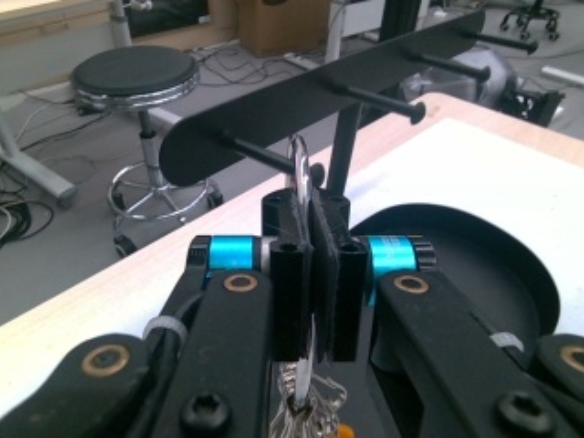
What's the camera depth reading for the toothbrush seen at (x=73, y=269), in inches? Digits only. No toothbrush in view.
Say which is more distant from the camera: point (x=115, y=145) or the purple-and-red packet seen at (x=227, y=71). No purple-and-red packet visible.
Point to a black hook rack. (x=318, y=104)
